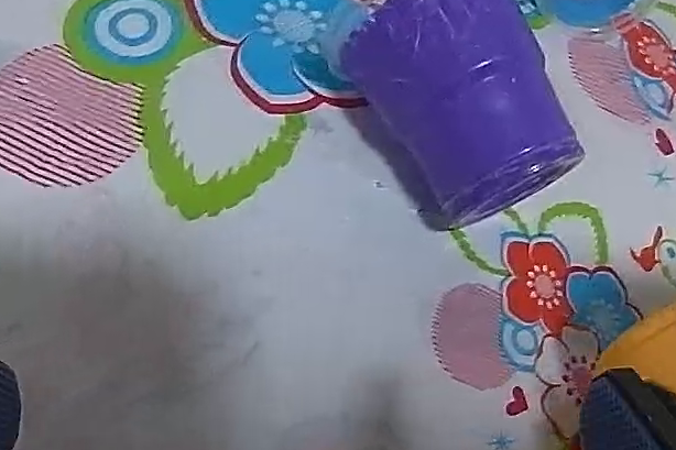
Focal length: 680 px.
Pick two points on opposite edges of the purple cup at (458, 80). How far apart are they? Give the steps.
Actual size ≈ 5.8 cm
Opposite edges: (387, 128), (531, 33)
Size in pixels = √((531 - 387)² + (128 - 33)²) = 173 px
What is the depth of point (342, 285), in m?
0.210
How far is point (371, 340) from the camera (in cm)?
20.1
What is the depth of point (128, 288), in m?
0.189
